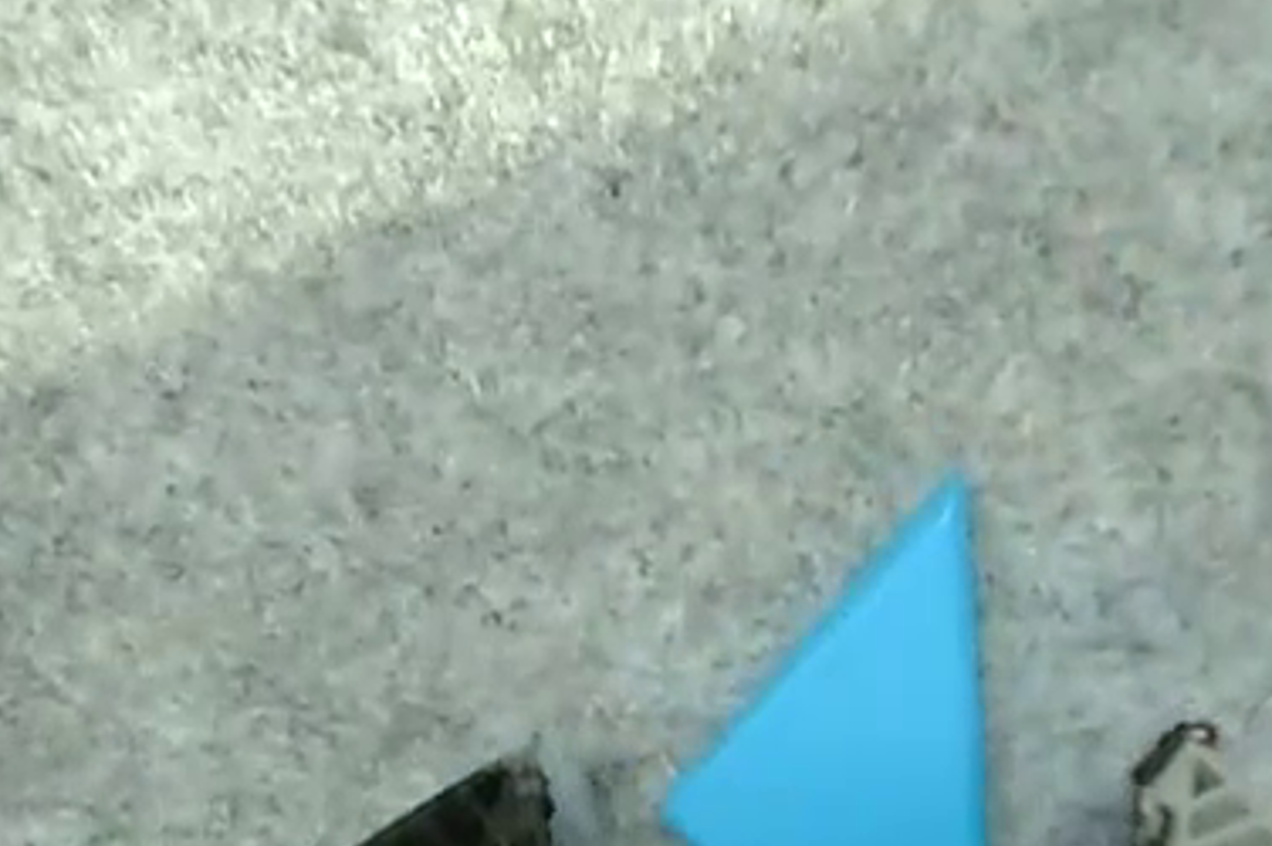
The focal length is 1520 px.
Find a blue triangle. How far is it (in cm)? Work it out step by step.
Location: (867, 790)
Endpoints: (663, 804), (984, 787)
Apparent size = √((984 − 663)² + (804 − 787)²) = 321 px
Physical size ≈ 2.4 cm
Depth = focal length × physical size ÷ apparent size = 1520 × 2.4 ÷ 321 = 11.4 cm
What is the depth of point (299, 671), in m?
0.128
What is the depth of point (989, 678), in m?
0.121
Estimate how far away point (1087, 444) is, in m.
0.118
